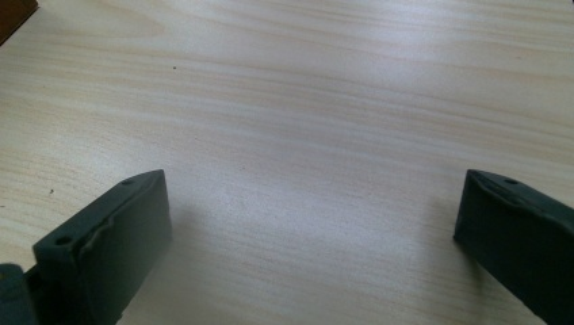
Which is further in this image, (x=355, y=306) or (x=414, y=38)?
(x=414, y=38)

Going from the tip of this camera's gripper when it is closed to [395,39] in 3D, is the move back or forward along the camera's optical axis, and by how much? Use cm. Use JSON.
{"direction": "forward", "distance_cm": 2.5}

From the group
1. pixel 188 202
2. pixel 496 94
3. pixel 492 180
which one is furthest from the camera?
pixel 496 94

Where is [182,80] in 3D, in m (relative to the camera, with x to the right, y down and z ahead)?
(-0.045, -0.035, 0.127)

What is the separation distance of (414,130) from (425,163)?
0.014 metres

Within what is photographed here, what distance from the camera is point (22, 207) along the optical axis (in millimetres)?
101

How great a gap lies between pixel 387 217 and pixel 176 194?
7.3cm

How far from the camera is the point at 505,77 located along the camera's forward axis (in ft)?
0.417

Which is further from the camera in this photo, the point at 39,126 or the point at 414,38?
the point at 414,38

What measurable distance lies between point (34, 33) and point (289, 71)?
0.124 m

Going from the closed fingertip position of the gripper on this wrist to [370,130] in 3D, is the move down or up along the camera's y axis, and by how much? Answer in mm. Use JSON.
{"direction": "up", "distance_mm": 19}

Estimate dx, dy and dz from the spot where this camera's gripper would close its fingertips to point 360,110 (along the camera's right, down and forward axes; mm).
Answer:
(21, -28, 7)

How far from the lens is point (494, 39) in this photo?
0.138 metres

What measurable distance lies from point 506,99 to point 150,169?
0.145m

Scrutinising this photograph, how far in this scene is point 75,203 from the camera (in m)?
0.102

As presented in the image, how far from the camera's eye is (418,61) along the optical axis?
5.18 inches

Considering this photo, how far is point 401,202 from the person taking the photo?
10.2 centimetres

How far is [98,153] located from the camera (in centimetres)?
11.1

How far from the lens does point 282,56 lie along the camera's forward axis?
0.133 meters

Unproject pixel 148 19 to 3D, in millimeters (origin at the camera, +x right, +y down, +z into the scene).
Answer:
(-68, -71, 145)

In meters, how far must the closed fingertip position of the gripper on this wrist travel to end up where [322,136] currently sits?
0.017

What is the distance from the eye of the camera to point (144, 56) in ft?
0.438

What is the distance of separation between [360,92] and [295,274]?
0.077 metres

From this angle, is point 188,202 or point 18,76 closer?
point 188,202

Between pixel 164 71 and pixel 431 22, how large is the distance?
12.9cm

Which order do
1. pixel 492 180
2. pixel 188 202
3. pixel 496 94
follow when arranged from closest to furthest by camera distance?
1. pixel 492 180
2. pixel 188 202
3. pixel 496 94

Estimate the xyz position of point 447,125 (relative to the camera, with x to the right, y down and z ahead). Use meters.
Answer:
(0.064, -0.015, 0.116)
